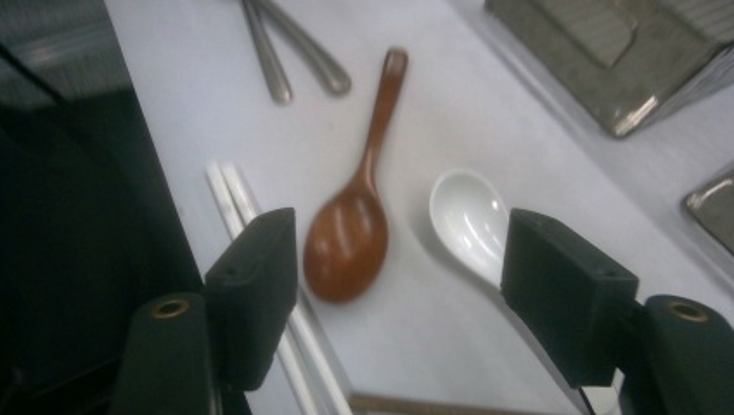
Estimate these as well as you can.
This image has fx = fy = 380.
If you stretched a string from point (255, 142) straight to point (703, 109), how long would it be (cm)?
30.5 cm
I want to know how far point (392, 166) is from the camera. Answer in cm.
22.7 cm
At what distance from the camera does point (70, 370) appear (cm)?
19.6 cm
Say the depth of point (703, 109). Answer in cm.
26.0 cm
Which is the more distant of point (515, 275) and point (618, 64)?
Point (618, 64)
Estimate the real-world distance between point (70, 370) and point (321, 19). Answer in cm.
27.0 cm
